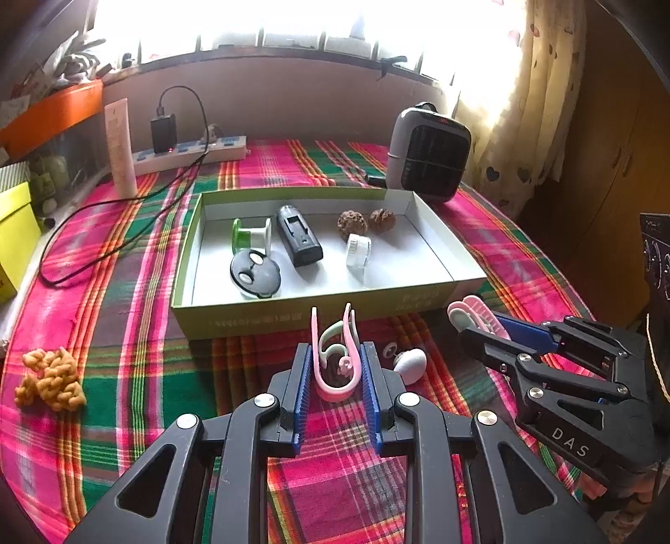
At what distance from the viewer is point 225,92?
39.7 centimetres

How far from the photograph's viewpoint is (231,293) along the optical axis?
18.4cm

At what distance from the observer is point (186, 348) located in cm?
14.8

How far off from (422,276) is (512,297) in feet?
0.384

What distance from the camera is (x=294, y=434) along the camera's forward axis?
0.068 metres

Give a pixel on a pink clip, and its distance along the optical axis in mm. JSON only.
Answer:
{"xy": [337, 395], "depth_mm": 101}

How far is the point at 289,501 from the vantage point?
0.098 m

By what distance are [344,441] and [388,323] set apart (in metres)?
0.094

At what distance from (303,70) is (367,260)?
19.78 inches

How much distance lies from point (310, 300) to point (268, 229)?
0.080 meters

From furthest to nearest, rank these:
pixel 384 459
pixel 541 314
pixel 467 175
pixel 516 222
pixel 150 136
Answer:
pixel 516 222, pixel 467 175, pixel 150 136, pixel 541 314, pixel 384 459

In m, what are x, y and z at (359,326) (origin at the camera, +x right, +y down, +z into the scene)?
(0.017, 0.030, 0.184)

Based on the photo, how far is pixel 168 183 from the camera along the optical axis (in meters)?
0.301

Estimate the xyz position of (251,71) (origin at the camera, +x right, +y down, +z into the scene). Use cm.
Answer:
(-17.6, -44.9, 38.5)

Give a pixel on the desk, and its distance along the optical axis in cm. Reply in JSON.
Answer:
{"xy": [138, 368], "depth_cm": 13.0}

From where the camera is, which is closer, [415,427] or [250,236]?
[415,427]

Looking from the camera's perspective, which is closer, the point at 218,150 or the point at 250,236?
the point at 250,236

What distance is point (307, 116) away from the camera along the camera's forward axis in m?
0.497

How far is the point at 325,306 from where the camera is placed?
0.159 meters
